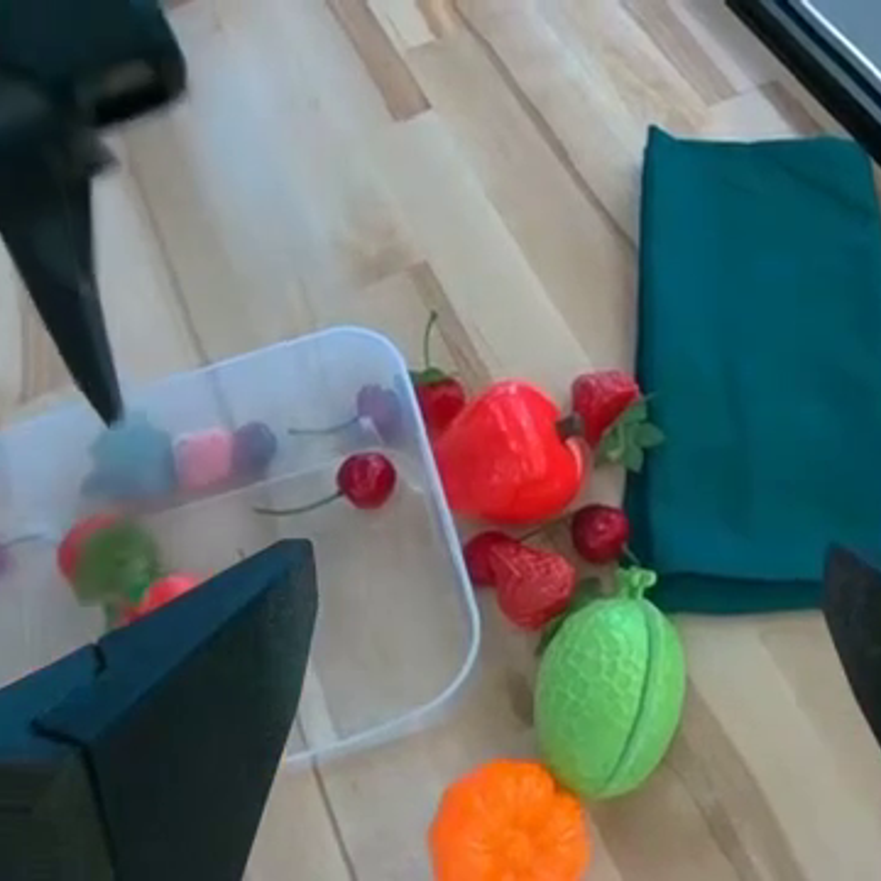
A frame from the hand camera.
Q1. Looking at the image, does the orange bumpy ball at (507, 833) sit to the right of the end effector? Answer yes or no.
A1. no

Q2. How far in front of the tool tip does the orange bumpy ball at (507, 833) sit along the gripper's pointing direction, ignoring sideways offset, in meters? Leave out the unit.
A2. 0.097

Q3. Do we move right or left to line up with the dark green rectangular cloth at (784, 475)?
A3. right

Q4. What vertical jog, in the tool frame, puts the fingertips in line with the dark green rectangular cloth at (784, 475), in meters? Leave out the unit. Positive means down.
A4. 0.074

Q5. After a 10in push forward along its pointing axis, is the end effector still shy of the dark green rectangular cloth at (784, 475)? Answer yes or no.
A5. no

